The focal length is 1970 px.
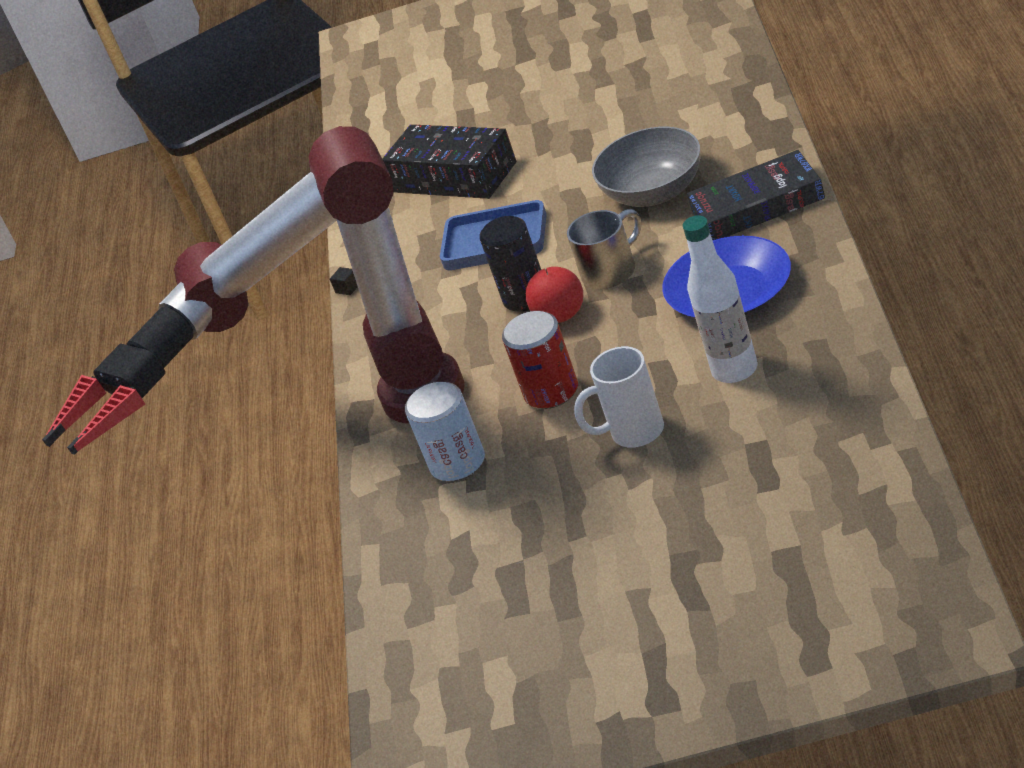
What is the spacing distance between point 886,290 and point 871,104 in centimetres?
63.9

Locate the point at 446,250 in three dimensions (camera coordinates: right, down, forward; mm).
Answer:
(-95, -194, 2862)

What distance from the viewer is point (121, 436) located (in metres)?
4.025

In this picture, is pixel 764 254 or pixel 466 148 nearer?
pixel 764 254

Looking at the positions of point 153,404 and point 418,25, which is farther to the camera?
point 153,404

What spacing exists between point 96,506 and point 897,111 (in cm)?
183.8

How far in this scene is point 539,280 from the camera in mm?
2636

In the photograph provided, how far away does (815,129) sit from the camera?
13.656 ft

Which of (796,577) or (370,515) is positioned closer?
(796,577)

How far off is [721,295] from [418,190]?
29.87 inches

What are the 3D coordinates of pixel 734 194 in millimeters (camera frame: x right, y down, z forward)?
(308, -263, 2724)

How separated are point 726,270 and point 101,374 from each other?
82.6 centimetres

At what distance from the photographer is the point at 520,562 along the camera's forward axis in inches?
92.05

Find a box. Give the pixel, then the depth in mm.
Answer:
[757,195], 2707 mm

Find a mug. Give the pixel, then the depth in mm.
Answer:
(603,247), 2657 mm

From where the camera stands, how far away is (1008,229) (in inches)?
146.88

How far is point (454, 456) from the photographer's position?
2453 millimetres

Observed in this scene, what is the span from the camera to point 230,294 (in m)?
2.614

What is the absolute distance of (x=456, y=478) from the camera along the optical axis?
2475 mm
